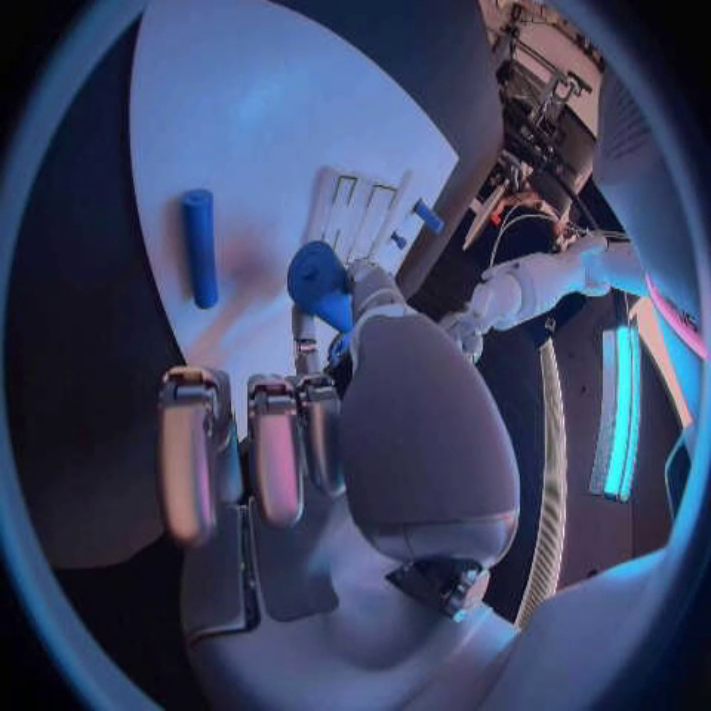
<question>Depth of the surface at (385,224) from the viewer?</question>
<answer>Looks like 8.5 in.</answer>
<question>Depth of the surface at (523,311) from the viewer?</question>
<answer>Looks like 12.7 in.</answer>
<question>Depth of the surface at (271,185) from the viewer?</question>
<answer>Looks like 3.7 in.</answer>
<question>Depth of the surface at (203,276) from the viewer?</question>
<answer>Looks like 3.2 in.</answer>
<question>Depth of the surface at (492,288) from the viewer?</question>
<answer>Looks like 13.0 in.</answer>
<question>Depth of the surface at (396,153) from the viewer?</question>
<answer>Looks like 5.8 in.</answer>
